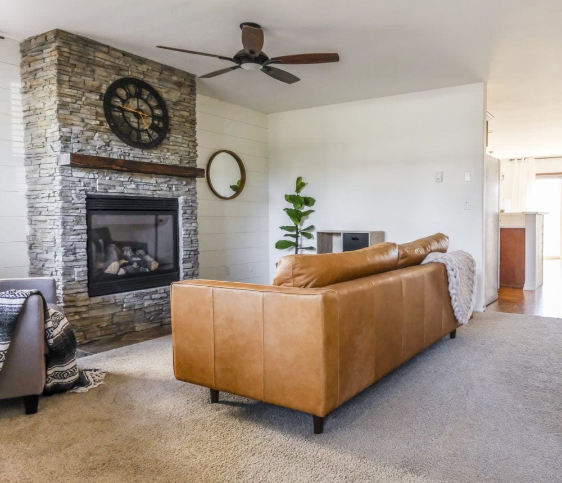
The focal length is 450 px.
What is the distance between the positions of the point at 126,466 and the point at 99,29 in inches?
122

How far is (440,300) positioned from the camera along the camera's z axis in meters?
3.16

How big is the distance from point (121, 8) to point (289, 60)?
1226 mm

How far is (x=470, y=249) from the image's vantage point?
190 inches

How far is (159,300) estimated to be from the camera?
427 cm

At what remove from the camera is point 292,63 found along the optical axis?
346 centimetres

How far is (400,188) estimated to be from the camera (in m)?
5.25

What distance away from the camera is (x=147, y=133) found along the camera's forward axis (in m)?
4.08

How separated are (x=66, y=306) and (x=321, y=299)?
249 cm

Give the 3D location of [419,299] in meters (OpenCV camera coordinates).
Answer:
(0.87, 0.36, 2.83)

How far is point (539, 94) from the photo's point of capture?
5129mm

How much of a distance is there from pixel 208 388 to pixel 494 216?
4.12 metres

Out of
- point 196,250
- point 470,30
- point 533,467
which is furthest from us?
point 196,250

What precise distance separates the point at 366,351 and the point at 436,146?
3454 mm

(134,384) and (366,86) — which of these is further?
(366,86)

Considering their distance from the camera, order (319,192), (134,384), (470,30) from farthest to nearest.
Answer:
1. (319,192)
2. (470,30)
3. (134,384)

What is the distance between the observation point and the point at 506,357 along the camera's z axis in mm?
3154

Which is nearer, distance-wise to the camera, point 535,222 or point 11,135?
point 11,135

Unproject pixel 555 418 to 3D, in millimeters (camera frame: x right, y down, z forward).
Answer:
(1330, 858, 2176)

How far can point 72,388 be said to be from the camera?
8.39 feet

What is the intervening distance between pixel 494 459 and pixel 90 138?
346 cm

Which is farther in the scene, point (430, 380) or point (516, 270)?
point (516, 270)

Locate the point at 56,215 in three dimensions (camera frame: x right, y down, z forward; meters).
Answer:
(-1.73, -0.20, 3.47)
